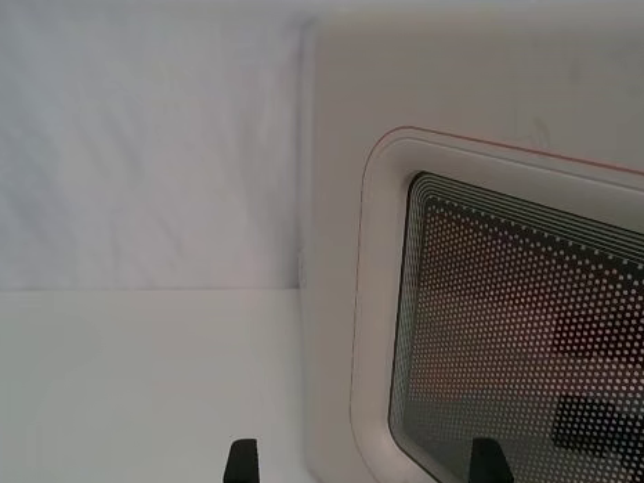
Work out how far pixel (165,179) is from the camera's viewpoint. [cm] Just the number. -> 53.0
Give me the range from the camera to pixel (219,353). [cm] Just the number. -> 45.8
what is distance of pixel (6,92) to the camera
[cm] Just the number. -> 48.6
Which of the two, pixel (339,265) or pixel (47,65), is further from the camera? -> pixel (47,65)
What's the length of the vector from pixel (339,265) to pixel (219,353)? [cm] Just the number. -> 24.3
